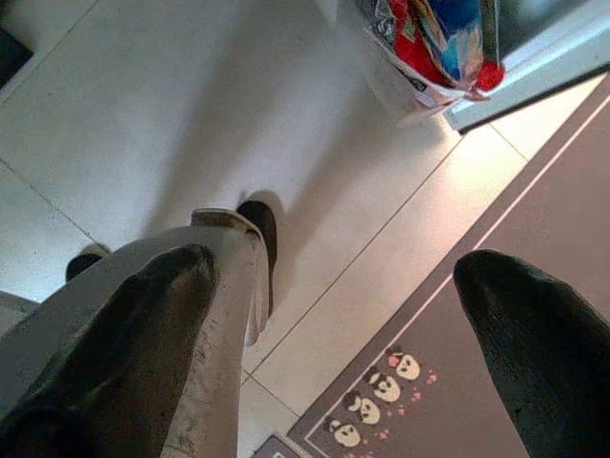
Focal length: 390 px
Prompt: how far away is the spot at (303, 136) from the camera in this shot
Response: ~603 mm.

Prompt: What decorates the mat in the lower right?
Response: It has a row of small cartoon faces with dark tops, pink marks beside them, and a pale border line.

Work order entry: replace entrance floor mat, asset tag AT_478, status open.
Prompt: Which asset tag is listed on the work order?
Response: The work order lists asset tag AT_478.

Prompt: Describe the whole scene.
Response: The camera looks down at a floor of pale tiles, with two dark gripper fingers reaching in from the lower corners. Someone in light trousers and dark shoes stands on the left, and a greyish-pink mat with cartoon faces lies on the right. A clear bag holding brightly coloured packaging is at the top, next to a pale frame.

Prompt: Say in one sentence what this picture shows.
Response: A downward view of a tiled floor shows a person's light trousers and dark shoes, a patterned mat, a bag of colourful packages, and two dark gripper fingers.

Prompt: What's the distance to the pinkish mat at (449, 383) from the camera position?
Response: ~639 mm.

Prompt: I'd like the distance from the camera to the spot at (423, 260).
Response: ~631 mm.

